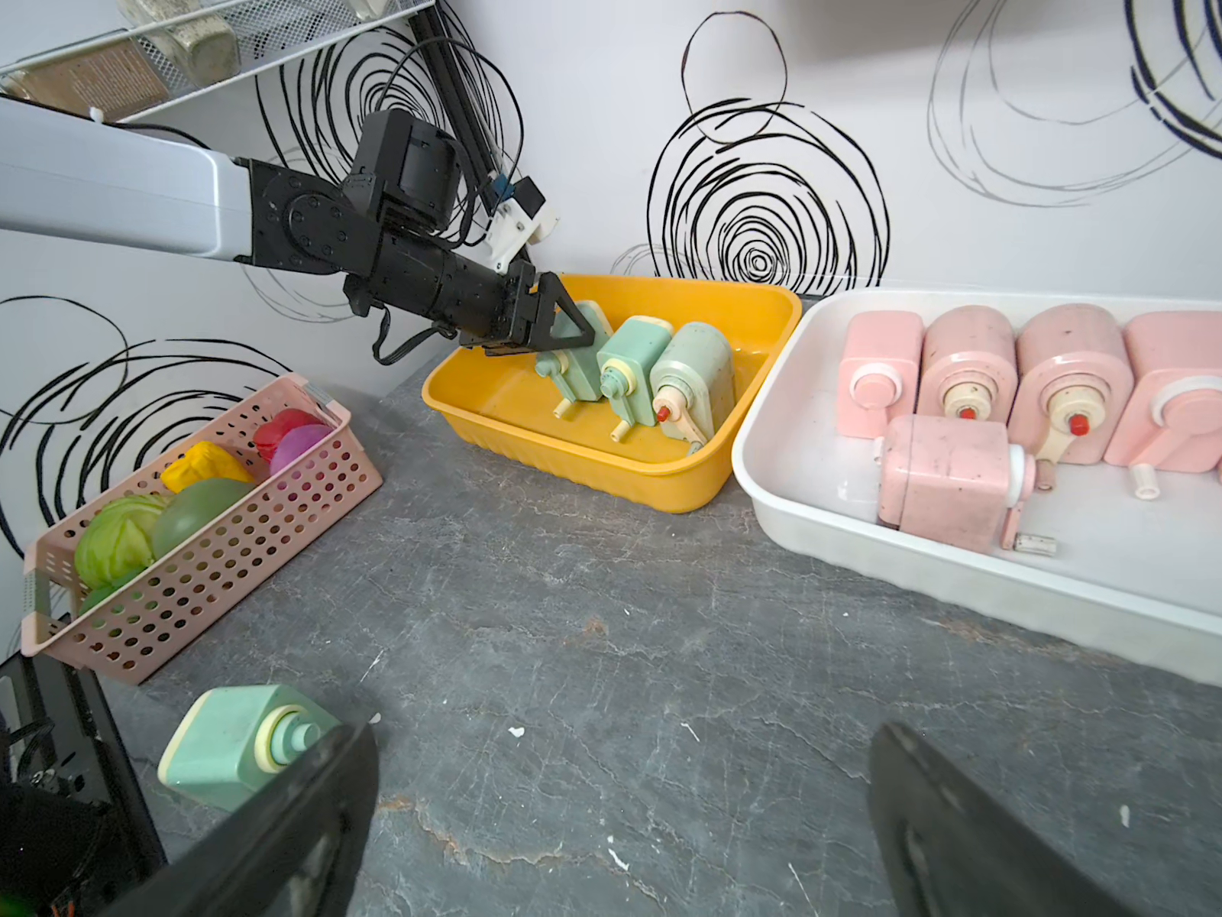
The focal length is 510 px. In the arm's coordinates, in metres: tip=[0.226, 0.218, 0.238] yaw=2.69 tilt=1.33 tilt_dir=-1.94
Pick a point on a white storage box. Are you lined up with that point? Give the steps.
White storage box: at (1203, 619)
Going straight down, the gripper lands: below the picture
Gap right in the picture ≈ 0.213 m
Gap up in the picture ≈ 0.089 m
Picture right, in the arm's axes = (cos(yaw), sin(yaw)) = (cos(2.69), sin(2.69)) = (-0.900, 0.436)
Picture up, in the arm's axes = (-sin(yaw), cos(yaw)) = (-0.436, -0.900)
Move = gap right × picture right + gap up × picture up = 0.213 × (-0.900, 0.436) + 0.089 × (-0.436, -0.900) = (-0.231, 0.013) m
Goal = tip + move = (0.226, 0.218) + (-0.231, 0.013) = (-0.005, 0.231) m
Length of the move = √((-0.231)² + 0.013²) = 0.231 m
Lined up (within 0.02 m)? 0.231 ≥ 0.02, so no
